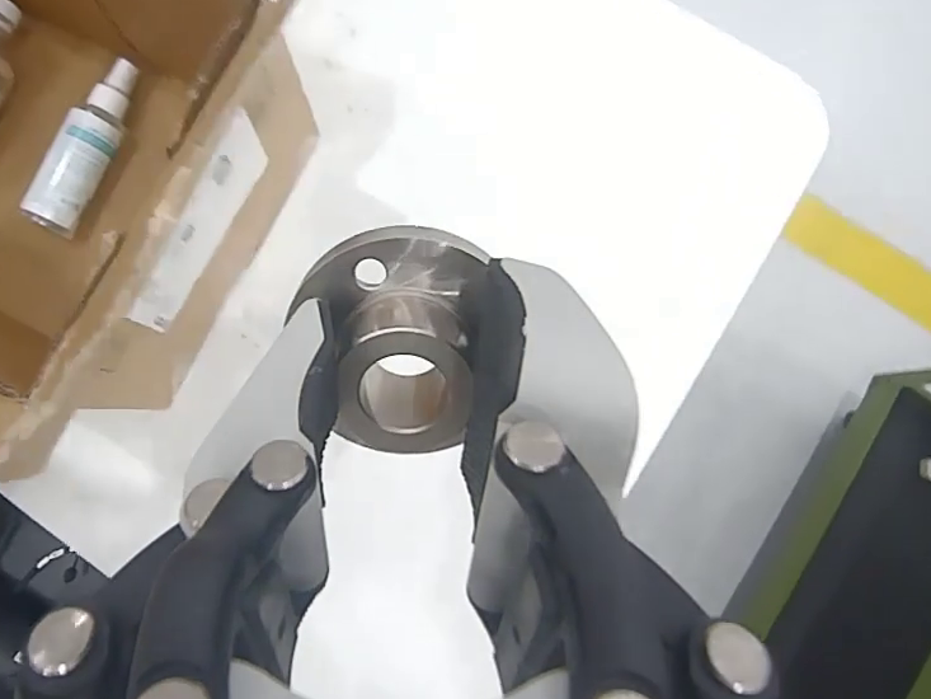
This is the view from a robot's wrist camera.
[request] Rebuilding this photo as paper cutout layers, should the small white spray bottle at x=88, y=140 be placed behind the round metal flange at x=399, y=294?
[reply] yes
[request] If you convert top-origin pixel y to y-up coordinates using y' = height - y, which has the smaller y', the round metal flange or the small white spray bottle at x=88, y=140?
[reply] the round metal flange
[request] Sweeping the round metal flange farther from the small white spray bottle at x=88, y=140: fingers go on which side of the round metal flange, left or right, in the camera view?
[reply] left
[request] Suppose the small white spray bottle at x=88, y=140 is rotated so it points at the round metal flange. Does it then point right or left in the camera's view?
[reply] right
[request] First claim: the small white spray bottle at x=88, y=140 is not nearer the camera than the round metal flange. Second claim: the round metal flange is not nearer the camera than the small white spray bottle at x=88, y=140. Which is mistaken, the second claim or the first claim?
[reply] the second claim
